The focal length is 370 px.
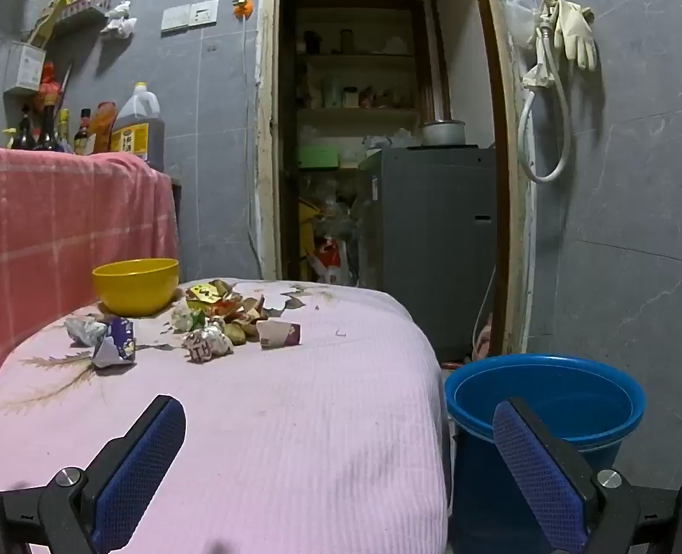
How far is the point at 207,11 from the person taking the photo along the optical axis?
2.601 ft

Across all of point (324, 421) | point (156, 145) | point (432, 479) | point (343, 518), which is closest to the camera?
point (343, 518)

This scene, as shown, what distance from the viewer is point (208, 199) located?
2.936 ft

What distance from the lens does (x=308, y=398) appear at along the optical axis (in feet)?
0.809

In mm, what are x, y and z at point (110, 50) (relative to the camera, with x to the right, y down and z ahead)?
(-687, -693, 792)

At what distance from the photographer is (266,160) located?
2.937ft

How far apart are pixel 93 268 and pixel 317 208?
1431 millimetres

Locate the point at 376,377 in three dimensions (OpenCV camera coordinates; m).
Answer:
(0.027, 0.077, 0.276)

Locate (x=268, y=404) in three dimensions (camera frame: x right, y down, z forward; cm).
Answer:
(-4.9, 8.6, 23.7)

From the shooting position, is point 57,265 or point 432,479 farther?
point 57,265

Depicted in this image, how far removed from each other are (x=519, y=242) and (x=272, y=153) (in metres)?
0.723

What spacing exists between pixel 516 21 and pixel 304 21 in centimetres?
168.0

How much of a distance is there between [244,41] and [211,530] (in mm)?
1047

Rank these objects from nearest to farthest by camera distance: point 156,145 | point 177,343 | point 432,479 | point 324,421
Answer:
point 432,479
point 324,421
point 177,343
point 156,145

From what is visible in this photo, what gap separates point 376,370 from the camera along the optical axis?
285 millimetres

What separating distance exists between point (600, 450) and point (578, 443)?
45mm

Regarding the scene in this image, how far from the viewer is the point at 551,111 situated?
2.823 ft

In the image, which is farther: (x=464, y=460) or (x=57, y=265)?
(x=57, y=265)

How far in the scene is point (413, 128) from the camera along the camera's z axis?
7.011 feet

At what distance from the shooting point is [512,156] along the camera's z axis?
0.940 m

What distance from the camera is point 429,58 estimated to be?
1.932 meters

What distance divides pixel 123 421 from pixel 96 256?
0.418m
